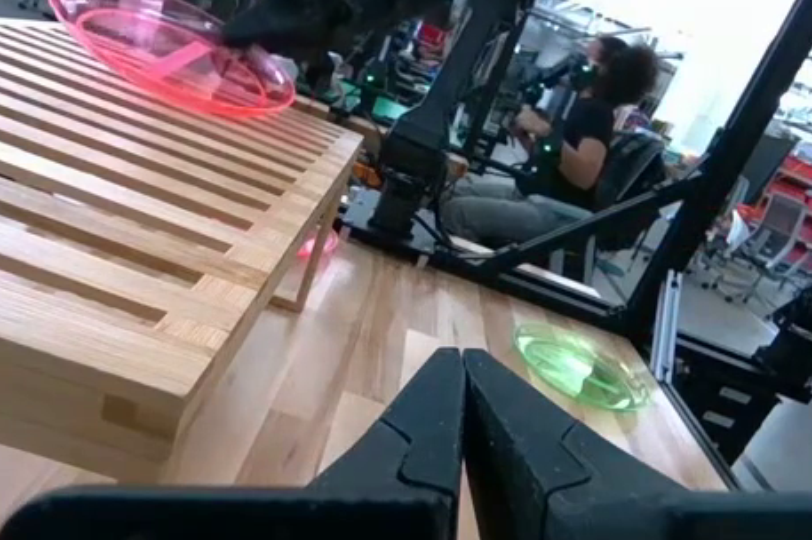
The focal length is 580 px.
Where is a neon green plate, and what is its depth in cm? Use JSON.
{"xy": [590, 375], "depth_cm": 65.3}
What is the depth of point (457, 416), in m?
0.075
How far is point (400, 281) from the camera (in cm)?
71.0
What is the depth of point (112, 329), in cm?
14.6
